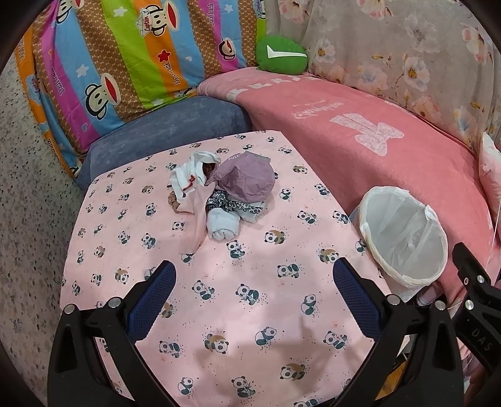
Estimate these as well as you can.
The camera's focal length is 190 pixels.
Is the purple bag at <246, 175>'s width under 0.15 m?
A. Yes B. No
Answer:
A.
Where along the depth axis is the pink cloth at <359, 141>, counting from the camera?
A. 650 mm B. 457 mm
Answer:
B.
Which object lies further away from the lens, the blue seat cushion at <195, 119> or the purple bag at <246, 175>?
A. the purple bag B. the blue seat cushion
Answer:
B.
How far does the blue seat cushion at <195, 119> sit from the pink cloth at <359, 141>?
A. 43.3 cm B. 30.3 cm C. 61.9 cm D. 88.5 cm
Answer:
C.
